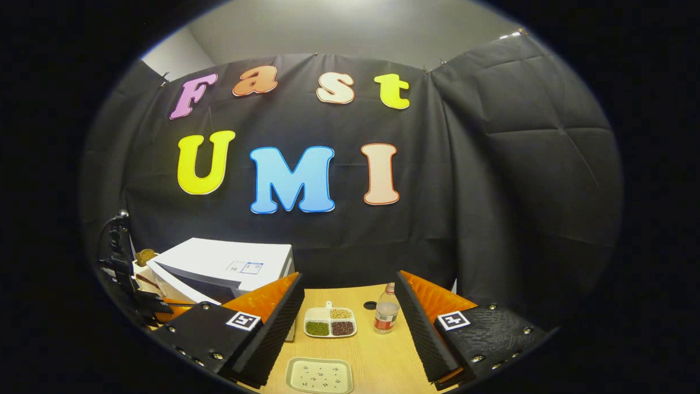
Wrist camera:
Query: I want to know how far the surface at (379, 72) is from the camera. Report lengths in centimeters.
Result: 79.9 cm
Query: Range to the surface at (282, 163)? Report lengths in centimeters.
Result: 69.6 cm
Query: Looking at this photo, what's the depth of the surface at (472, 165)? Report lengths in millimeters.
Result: 637 mm
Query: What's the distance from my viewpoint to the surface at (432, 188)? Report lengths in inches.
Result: 31.5 in
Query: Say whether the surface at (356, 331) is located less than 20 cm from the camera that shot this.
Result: no
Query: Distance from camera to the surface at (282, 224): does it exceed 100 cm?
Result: no
